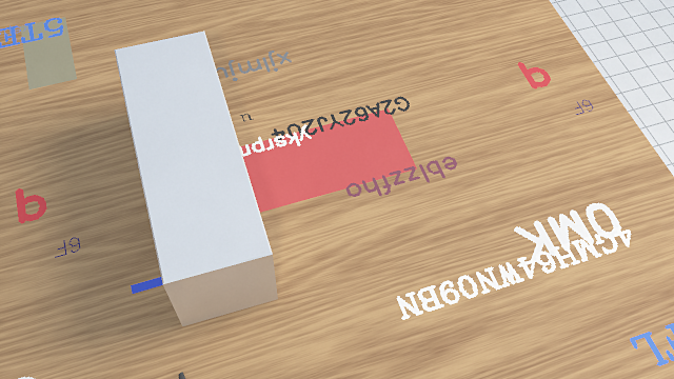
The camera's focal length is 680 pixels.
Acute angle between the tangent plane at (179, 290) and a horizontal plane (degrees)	90 degrees
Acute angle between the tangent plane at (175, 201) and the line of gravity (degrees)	90 degrees
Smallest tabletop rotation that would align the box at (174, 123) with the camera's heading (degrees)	21 degrees
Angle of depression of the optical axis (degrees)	58 degrees
